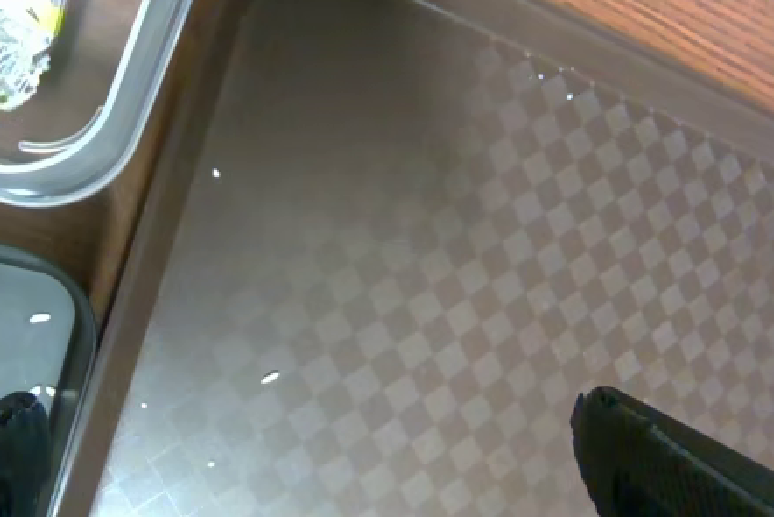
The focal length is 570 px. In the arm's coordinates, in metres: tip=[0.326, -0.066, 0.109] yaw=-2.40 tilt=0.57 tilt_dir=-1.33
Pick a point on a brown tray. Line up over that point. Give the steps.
Brown tray: pixel (480, 221)
Going straight down, the gripper lands at: (209, 324)
Error right in the picture ≈ 0.112 m
Error up in the picture ≈ 0.039 m
Picture right, in the arm's axes = (cos(yaw), sin(yaw)) = (cos(-2.40), sin(-2.40)) = (-0.737, -0.675)
Picture up, in the arm's axes = (-sin(yaw), cos(yaw)) = (0.675, -0.737)
Move = error right × picture right + error up × picture up = 0.112 × (-0.737, -0.675) + 0.039 × (0.675, -0.737) = (-0.056, -0.104) m
New position = tip + move = (0.326, -0.066) + (-0.056, -0.104) = (0.270, -0.170) m
Length of the move = √((-0.056)² + (-0.104)²) = 0.118 m
Lined up already (within 0.02 m)? 0.118 ≥ 0.02, so no
